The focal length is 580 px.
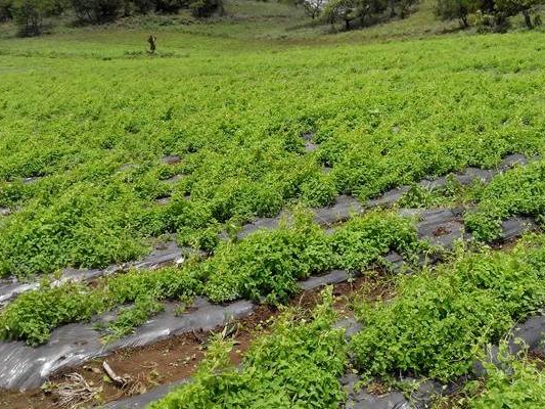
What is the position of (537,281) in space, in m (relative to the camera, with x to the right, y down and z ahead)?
(3.98, 1.16, 8.70)

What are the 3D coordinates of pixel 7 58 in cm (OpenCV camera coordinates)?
(-2504, -1378, 5580)

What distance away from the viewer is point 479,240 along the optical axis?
11.1 metres

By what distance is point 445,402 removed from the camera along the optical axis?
278 inches

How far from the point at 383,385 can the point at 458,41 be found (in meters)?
33.2

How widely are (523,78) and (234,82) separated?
1430 centimetres

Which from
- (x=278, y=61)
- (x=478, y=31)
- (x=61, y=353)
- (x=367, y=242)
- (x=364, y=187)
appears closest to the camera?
(x=61, y=353)

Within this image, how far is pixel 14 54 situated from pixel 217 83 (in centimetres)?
3908

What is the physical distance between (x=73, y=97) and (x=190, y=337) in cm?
2277

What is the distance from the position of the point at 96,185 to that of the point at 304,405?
1093cm

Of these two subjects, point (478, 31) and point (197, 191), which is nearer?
point (197, 191)

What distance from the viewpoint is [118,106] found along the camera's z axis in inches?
1035

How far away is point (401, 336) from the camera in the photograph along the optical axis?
7.55 metres

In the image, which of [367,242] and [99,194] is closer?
[367,242]

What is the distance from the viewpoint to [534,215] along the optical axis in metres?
11.7

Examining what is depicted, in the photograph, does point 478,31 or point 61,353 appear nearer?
point 61,353

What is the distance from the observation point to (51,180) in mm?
16094

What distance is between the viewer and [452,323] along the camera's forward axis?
300 inches

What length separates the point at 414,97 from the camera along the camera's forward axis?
20.5 meters

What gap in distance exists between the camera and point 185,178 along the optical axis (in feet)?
51.0

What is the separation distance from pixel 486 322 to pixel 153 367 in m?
4.69

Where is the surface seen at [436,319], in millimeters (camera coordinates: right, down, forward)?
(2159, 1518, 7673)

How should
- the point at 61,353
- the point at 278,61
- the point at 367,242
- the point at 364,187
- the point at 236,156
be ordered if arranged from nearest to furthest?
1. the point at 61,353
2. the point at 367,242
3. the point at 364,187
4. the point at 236,156
5. the point at 278,61
